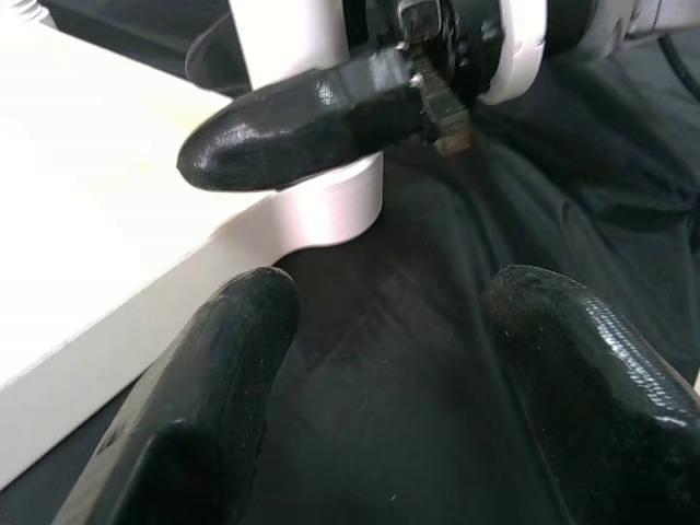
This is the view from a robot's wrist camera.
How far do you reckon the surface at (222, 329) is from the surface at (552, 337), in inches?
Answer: It comes to 2.1 inches.
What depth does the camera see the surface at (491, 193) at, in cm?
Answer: Somewhere near 19.9 centimetres.
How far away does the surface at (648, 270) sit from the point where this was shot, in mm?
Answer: The depth is 172 millimetres.
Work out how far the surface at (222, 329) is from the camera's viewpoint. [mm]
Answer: I'd estimate 69 millimetres.
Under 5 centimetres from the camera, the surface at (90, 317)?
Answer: nope
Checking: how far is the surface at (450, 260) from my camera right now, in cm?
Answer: It's about 17.8 centimetres away.
